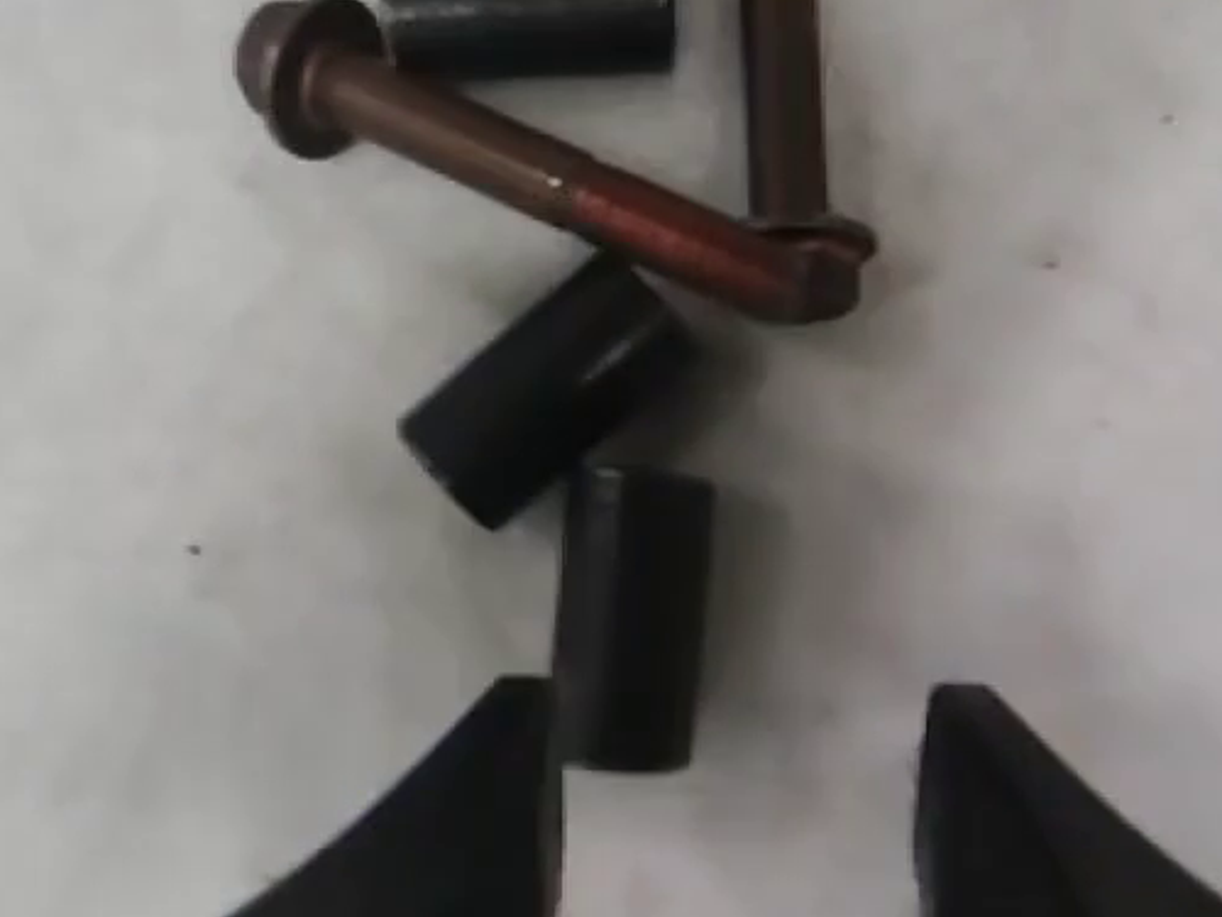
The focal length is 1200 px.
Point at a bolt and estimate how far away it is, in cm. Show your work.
Position in the image: (323, 86)
Edges: (243, 34), (793, 321)
Size in pixels = √((793 - 243)² + (321 - 34)²) = 620 px
True size ≈ 7.5 cm
Depth = focal length · true size / size in pixels = 1200 · 7.5 / 620 = 14.5 cm
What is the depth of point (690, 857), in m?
0.152
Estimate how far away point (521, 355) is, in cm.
14.1
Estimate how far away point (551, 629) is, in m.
0.154
